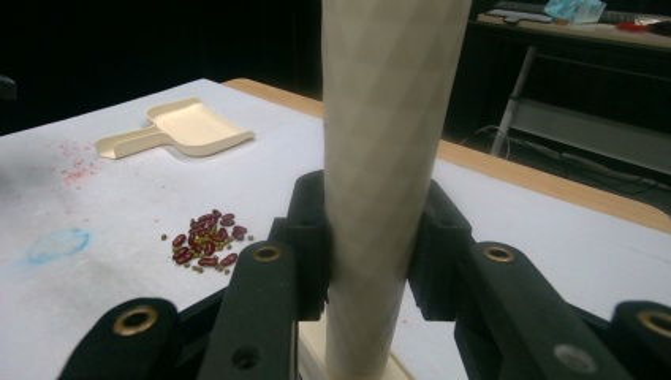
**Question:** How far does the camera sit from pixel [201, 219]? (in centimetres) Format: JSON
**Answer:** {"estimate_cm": 36.2}

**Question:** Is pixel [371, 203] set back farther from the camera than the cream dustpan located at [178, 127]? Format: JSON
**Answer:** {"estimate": false}

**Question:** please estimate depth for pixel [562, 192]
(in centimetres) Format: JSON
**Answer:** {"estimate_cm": 45.9}

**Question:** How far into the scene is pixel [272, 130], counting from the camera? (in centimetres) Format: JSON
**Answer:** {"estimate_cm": 53.6}

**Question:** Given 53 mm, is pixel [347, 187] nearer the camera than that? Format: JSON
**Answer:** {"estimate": false}

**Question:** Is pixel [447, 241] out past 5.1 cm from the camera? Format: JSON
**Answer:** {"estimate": true}

